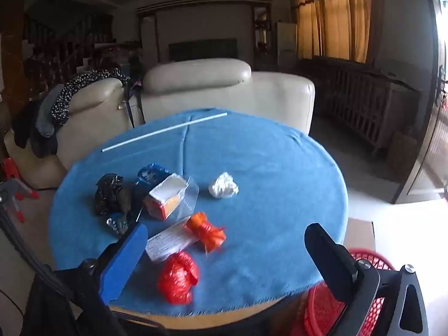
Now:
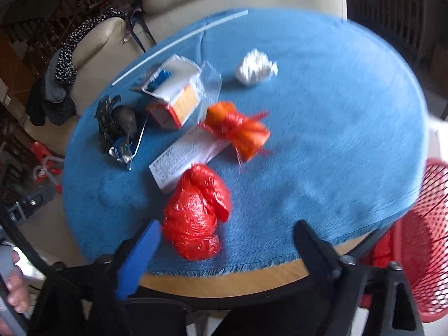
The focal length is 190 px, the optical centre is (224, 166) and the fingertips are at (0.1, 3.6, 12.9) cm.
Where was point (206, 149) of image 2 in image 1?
[185, 241]
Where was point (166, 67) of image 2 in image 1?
[166, 180]
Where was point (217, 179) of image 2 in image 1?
[192, 261]
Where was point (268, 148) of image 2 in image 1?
[223, 246]
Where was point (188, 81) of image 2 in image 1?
[178, 192]
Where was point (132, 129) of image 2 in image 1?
[127, 208]
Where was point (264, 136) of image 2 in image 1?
[221, 240]
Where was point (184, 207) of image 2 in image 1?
[174, 274]
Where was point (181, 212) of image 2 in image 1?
[172, 277]
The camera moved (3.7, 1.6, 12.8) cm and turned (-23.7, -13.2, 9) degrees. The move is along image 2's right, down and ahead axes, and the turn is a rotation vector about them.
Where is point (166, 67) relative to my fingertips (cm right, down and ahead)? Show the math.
Match in image 1: (166, 180)
Lens distortion: too large to triangulate
Depth by eye: about 19.0 cm
Right of the camera: about -6.8 cm
Down from the camera: about -11.5 cm
Offset = (right, down, depth) - fingertips = (-6.8, -11.5, 19.0) - (0.1, 3.6, 12.9) = (-6.9, -15.1, 6.1) cm
Between the fingers? no
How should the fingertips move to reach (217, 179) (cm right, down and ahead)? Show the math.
Match in image 1: (192, 261)
Lens distortion: too large to triangulate
Depth by eye: about 16.3 cm
Right of the camera = (x - centre x) * depth / focal length = (217 - 224) * 16.3 / 190 = -0.6 cm
Down from the camera = (y - centre y) * depth / focal length = (179 - 166) * 16.3 / 190 = 1.1 cm
Offset = (right, down, depth) - fingertips = (-0.6, 1.1, 16.3) - (0.1, 3.6, 12.9) = (-0.7, -2.5, 3.4) cm
Between the fingers? no
